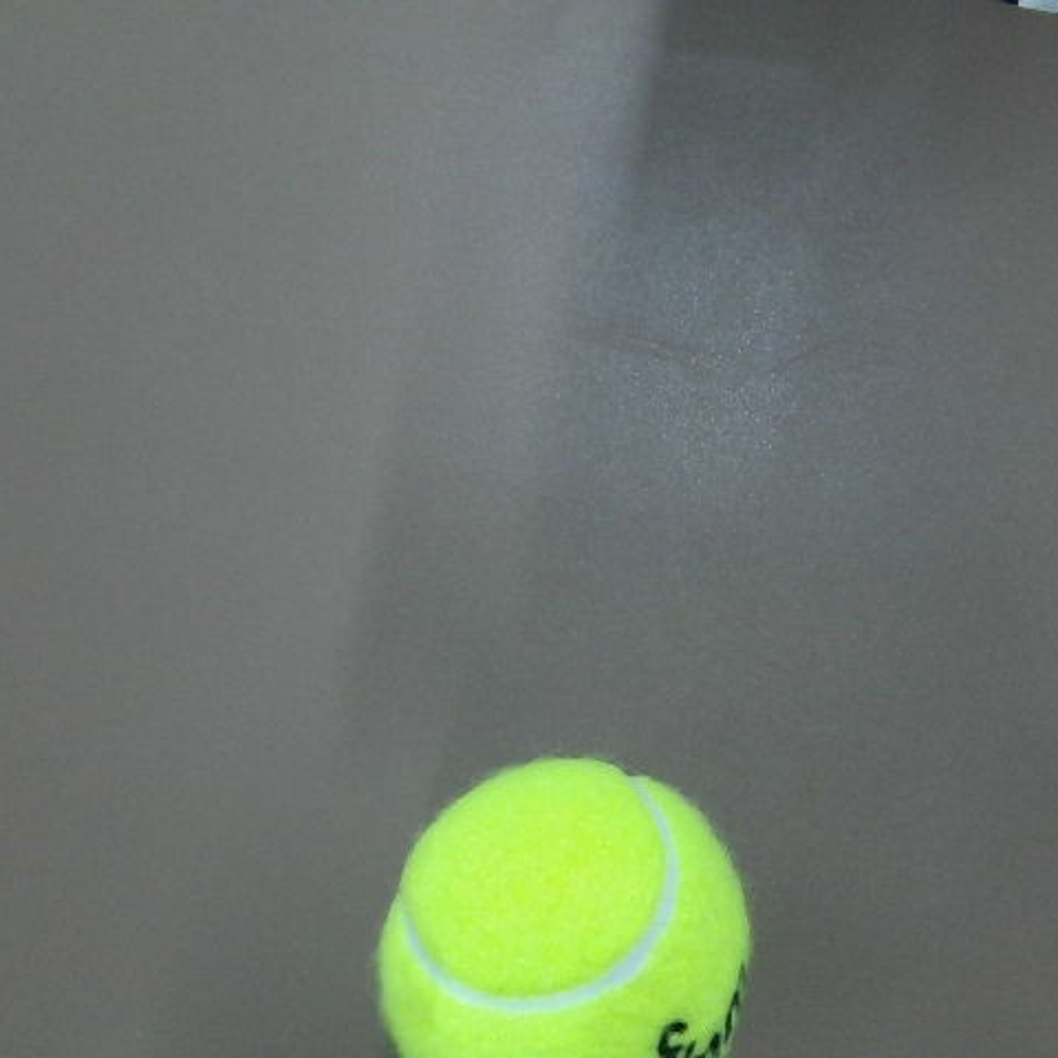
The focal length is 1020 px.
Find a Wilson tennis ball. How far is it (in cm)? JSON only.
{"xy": [565, 924], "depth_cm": 17.0}
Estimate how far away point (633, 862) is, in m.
0.18
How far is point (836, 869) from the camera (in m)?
0.23
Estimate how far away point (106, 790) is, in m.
0.24
